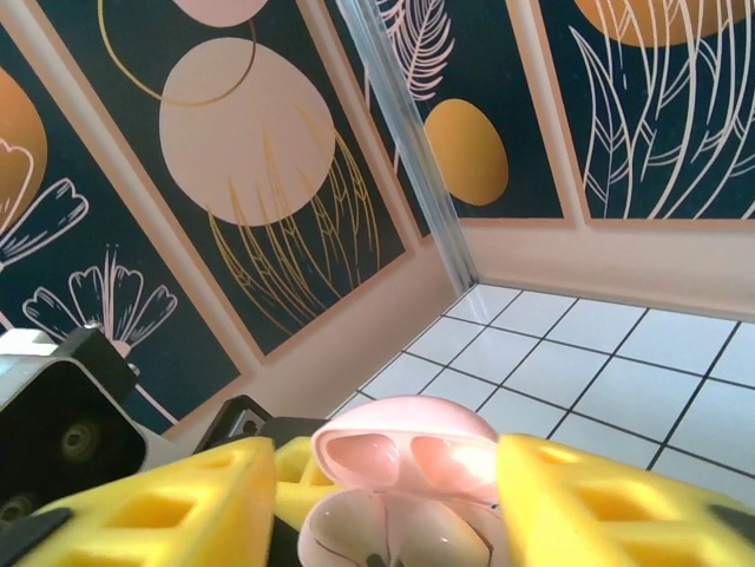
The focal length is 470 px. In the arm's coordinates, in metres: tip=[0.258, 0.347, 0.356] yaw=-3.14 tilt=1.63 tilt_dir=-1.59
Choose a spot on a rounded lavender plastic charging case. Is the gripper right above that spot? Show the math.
Rounded lavender plastic charging case: at (409, 460)
Where the gripper would land: (413, 508)
Offset right in the image ≈ 0.002 m
Offset up in the image ≈ 0.008 m
Image right, in the arm's axes = (cos(yaw), sin(yaw)) = (cos(-3.14), sin(-3.14)) = (-1.000, -0.002)
Image up, in the arm's axes = (-sin(yaw), cos(yaw)) = (0.002, -1.000)
Move = offset right * image right + offset up * image up = 0.002 * (-1.000, -0.002) + 0.008 * (0.002, -1.000) = (-0.002, -0.008) m
Target = tip + move = (0.258, 0.347) + (-0.002, -0.008) = (0.256, 0.339) m
Distance to move = sqrt((-0.002)^2 + (-0.008)^2) = 0.008 m
Lined up (within 0.02 m)? 0.008 < 0.02, so yes
